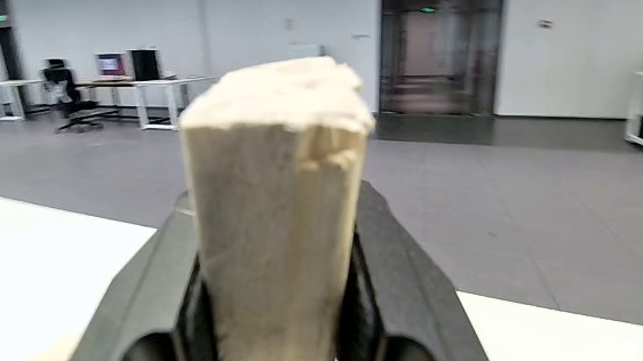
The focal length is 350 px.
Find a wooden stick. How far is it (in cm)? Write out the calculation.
Position in the image: (283, 273)
Edge pixels: (199, 231), (352, 231)
Size in pixels = 352 - 199 = 153 px
True size ≈ 2.5 cm
Distance = focal length · true size / size in pixels = 350 · 2.5 / 153 = 5.7 cm
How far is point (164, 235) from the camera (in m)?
0.066
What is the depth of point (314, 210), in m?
0.054
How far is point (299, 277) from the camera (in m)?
0.058
